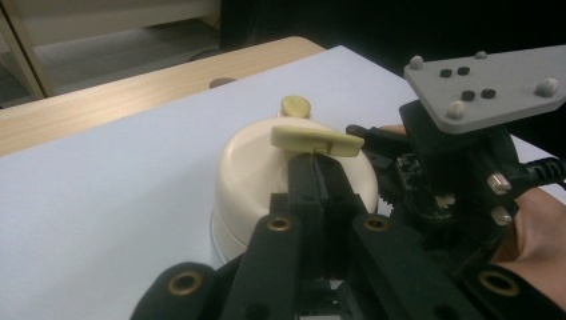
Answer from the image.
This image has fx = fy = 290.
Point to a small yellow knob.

(294, 106)

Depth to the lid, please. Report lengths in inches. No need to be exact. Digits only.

5

